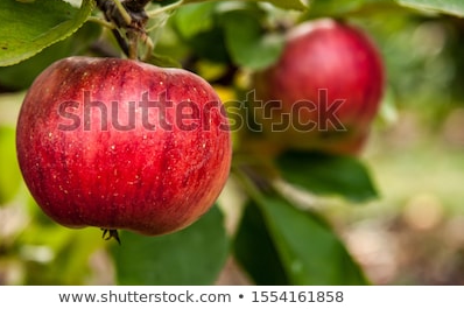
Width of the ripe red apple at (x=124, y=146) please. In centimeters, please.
7.8
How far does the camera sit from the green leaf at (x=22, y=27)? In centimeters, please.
41.3
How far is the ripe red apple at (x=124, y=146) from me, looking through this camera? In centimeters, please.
40.8
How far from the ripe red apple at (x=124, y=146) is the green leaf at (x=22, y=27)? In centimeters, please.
5.8
